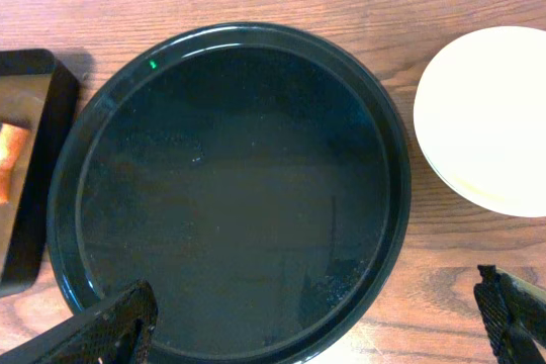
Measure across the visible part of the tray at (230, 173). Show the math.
Actual span ≈ 35.4 cm
Edges: (50, 193), (410, 193)
Span in pixels = 410 - 50 = 360 px
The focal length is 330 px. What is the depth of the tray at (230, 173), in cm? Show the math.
Distance = focal length × actual span / span in pixels = 330 × 35.4 / 360 = 32.5 cm
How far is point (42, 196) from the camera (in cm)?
33.4
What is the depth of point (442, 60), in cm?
31.5
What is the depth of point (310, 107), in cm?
34.4
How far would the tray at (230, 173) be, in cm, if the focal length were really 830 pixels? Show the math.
Distance = focal length × actual span / span in pixels = 830 × 35.4 / 360 = 81.6 cm
